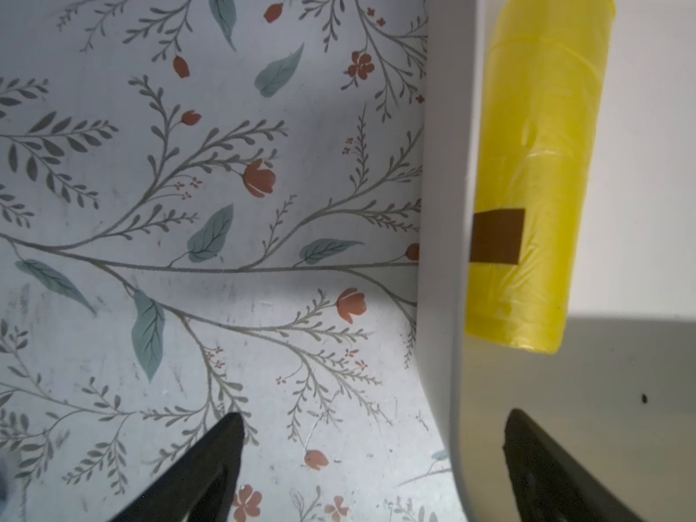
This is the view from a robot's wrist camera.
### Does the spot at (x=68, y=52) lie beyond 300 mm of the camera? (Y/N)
N

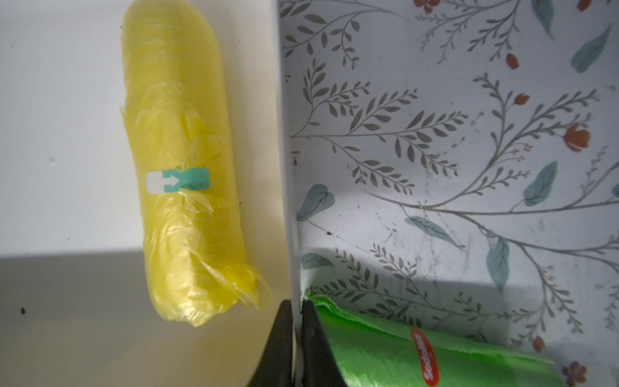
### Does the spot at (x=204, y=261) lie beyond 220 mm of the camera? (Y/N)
N

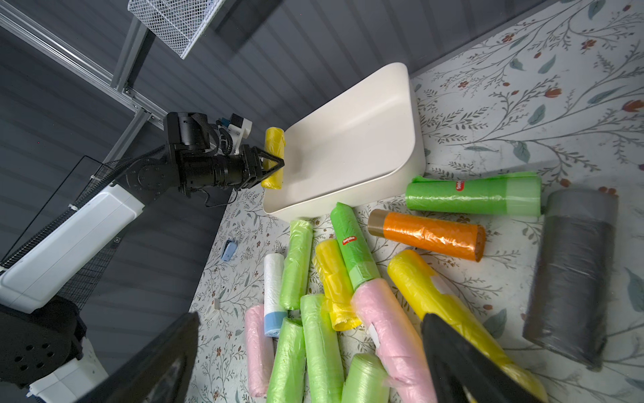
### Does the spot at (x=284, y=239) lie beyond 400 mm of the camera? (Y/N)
Y

